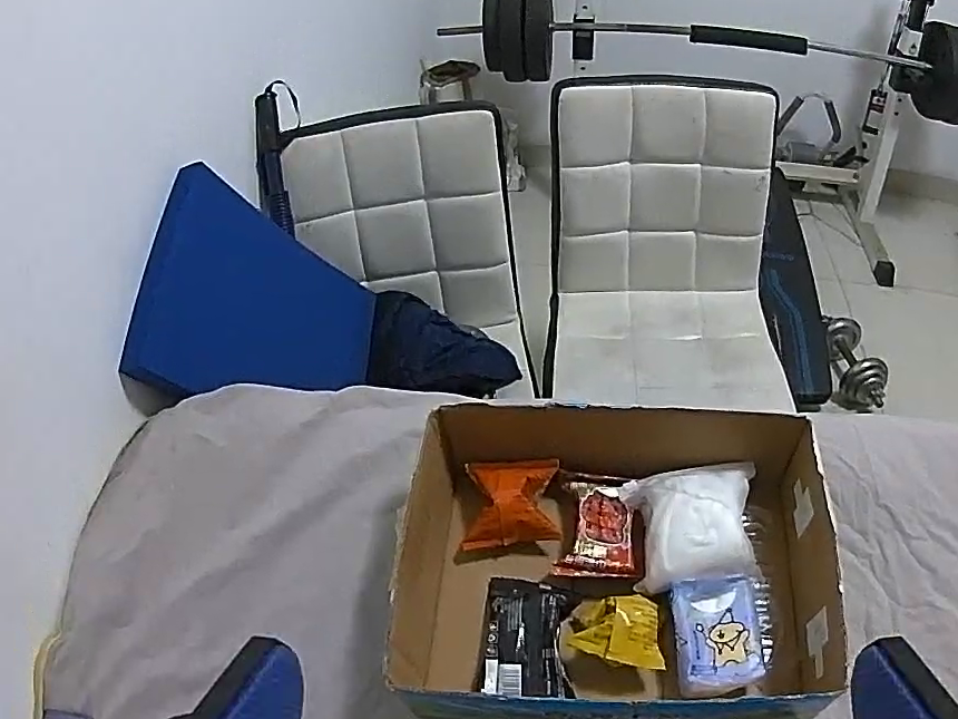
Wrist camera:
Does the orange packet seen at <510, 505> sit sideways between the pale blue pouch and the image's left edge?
Yes.
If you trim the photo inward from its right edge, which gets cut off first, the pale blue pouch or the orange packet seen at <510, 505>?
The pale blue pouch.
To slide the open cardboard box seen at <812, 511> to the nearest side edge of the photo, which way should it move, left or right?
Right.
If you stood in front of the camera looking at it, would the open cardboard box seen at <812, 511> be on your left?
Yes.
